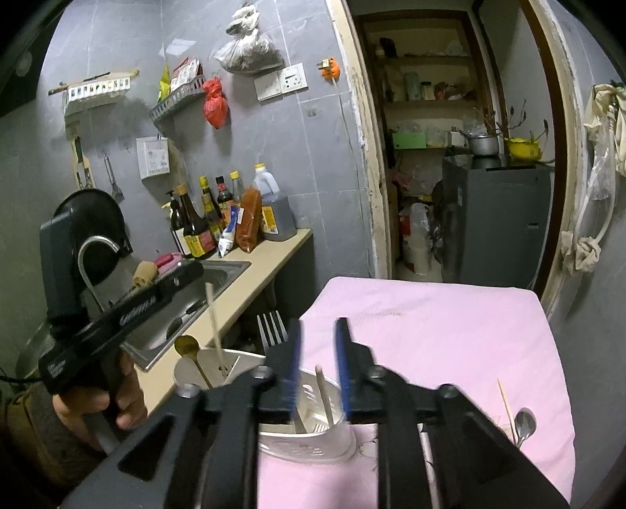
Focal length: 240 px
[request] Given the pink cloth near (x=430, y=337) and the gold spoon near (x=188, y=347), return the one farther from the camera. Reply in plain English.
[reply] The farther one is the pink cloth.
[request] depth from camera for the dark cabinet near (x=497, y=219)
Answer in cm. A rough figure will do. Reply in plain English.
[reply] Depth: 85 centimeters.
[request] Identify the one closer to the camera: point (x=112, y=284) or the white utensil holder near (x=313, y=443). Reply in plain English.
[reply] The white utensil holder near (x=313, y=443), it seems.
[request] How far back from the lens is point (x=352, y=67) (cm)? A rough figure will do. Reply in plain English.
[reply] 50 centimeters from the camera.
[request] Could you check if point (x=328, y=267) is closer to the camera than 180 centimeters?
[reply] yep
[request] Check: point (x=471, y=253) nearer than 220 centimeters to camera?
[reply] yep
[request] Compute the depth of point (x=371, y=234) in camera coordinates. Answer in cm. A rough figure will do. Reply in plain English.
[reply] The depth is 76 centimeters.
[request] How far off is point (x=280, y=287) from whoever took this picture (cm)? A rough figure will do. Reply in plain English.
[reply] 102 centimeters from the camera.
